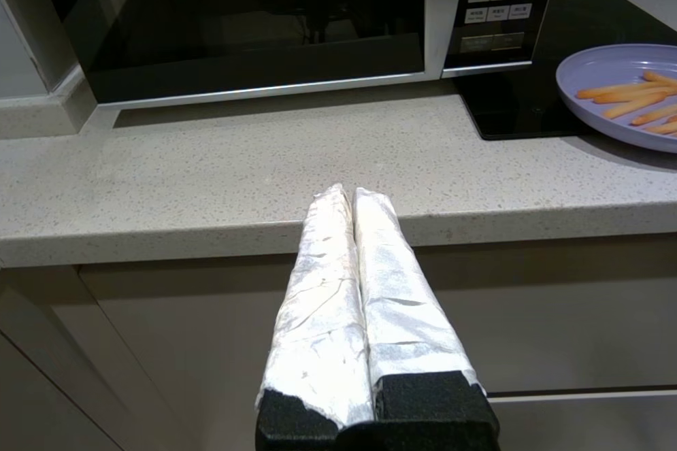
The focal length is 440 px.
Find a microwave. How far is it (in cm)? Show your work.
Location: (184, 40)
Opposite edges: (71, 43), (535, 43)
Size in pixels = 535 - 71 = 464 px
True size ~ 48.1 cm
Distance = focal length * true size / size in pixels = 440 * 48.1 / 464 = 45.6 cm
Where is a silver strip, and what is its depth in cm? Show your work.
Location: (480, 69)
Opposite edges: (442, 74), (531, 62)
Size in pixels = sqrt((531 - 442)**2 + (74 - 62)**2) = 90 px
True size ~ 9.3 cm
Distance = focal length * true size / size in pixels = 440 * 9.3 / 90 = 45.5 cm
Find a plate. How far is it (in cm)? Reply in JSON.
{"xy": [607, 65], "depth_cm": 47.7}
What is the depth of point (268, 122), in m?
0.476
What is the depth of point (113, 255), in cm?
40.1
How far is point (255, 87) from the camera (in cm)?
48.9
